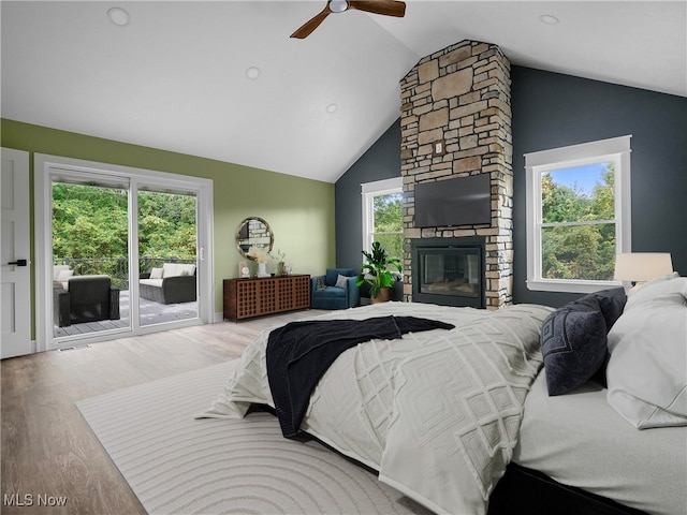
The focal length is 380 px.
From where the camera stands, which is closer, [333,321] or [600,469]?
[600,469]

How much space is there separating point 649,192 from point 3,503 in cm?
560

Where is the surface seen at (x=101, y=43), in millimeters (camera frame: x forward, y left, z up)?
(3576, 2302, 2037)

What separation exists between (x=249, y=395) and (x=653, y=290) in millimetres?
2247

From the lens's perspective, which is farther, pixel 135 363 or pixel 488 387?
pixel 135 363

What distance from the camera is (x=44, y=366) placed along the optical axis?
362 centimetres

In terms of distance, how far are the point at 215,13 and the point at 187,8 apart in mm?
261

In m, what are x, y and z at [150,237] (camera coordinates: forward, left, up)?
(5.14, 2.63, 0.27)

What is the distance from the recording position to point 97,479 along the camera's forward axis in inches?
70.8

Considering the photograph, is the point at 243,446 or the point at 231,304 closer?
the point at 243,446

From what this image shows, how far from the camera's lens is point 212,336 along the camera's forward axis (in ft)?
15.8

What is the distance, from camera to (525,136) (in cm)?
497

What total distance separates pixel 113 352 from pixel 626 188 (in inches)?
234

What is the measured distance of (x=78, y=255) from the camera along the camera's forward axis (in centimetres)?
455

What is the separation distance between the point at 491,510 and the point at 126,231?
503cm

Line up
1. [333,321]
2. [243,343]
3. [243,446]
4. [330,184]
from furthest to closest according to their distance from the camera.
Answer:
[330,184], [243,343], [333,321], [243,446]

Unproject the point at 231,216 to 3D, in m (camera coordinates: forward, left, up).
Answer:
(5.96, 1.78, 0.66)

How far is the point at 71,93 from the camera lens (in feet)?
12.9

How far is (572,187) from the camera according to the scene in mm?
4691

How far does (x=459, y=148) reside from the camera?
5070 millimetres

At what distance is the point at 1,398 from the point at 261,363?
2169 mm

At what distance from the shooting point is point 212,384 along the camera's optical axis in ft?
9.91

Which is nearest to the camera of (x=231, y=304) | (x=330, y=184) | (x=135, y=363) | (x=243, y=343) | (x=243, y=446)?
(x=243, y=446)
